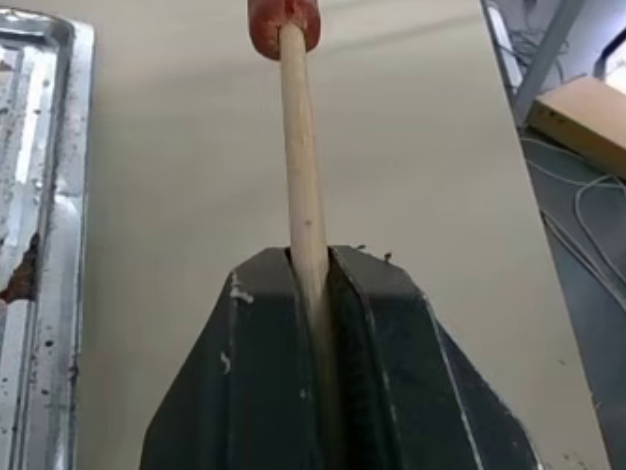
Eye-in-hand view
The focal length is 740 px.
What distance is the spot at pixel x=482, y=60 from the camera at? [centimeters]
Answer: The depth is 32.0 centimeters.
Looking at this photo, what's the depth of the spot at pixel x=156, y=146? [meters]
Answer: Its depth is about 0.209 meters.
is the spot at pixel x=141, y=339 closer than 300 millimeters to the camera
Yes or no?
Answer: Yes
